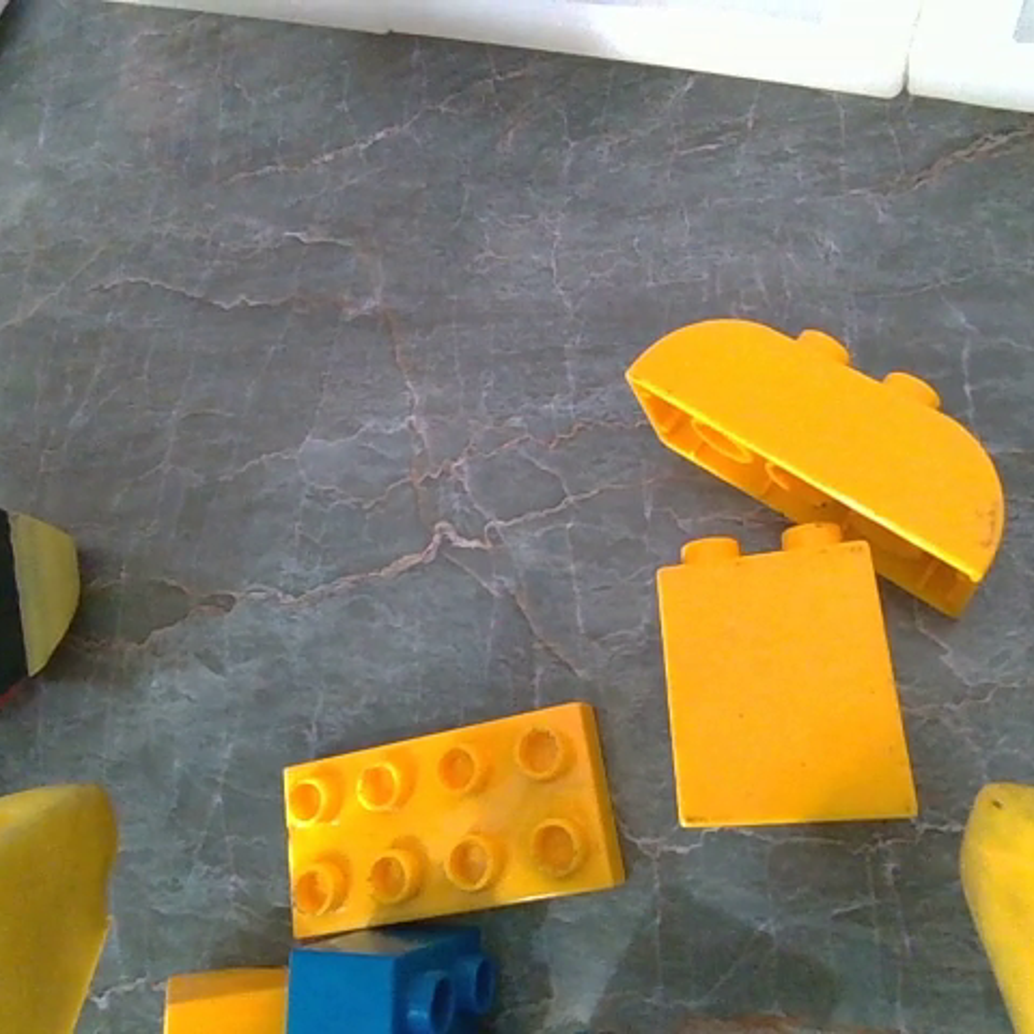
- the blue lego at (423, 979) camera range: 130 mm.
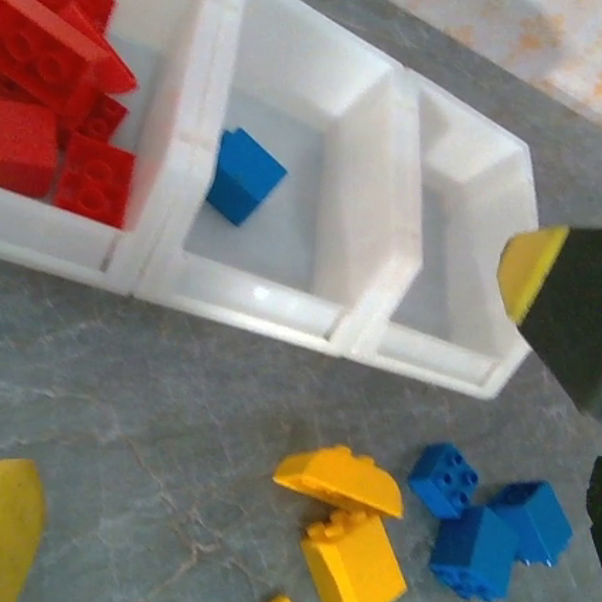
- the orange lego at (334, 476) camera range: 278 mm.
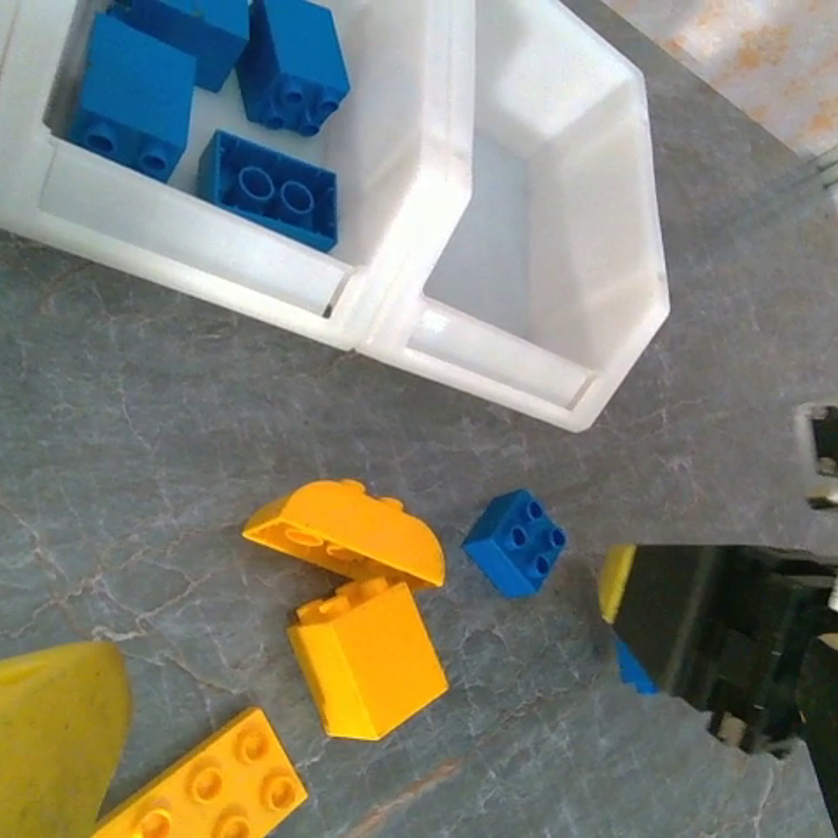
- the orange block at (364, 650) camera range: 212 mm.
